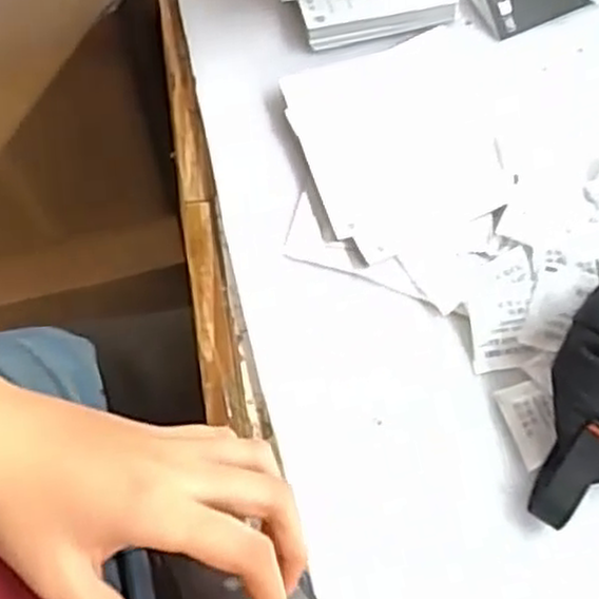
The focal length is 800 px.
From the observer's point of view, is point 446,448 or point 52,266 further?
point 52,266

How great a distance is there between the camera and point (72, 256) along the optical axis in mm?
843

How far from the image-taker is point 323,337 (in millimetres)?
406

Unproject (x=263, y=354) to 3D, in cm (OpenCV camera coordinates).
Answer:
(-1.8, 2.8, 40.4)

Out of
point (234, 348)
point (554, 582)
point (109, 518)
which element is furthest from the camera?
point (234, 348)

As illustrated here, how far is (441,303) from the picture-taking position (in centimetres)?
41.1

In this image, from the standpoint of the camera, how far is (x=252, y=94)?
0.447 m

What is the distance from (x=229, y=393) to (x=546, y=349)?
160 mm

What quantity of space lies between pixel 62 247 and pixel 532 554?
62.3cm

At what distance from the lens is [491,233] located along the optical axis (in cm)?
41.7

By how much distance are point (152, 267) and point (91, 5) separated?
0.390 meters

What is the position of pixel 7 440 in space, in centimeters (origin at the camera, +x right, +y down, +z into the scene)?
(-11.0, 5.3, 30.2)

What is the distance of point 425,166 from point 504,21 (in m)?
0.119

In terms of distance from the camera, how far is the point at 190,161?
44.6 cm

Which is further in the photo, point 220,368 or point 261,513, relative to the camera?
point 220,368

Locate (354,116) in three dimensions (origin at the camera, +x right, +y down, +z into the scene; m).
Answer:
(0.031, -0.101, 0.436)

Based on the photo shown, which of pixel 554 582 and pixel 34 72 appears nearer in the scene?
pixel 554 582

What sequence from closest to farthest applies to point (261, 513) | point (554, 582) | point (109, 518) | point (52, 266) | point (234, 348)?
point (109, 518) < point (261, 513) < point (554, 582) < point (234, 348) < point (52, 266)

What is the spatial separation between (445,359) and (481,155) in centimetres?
11.6

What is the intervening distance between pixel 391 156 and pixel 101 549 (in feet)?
0.809

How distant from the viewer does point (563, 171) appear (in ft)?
1.428

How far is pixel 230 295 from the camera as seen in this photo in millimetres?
417

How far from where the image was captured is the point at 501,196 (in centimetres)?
42.6
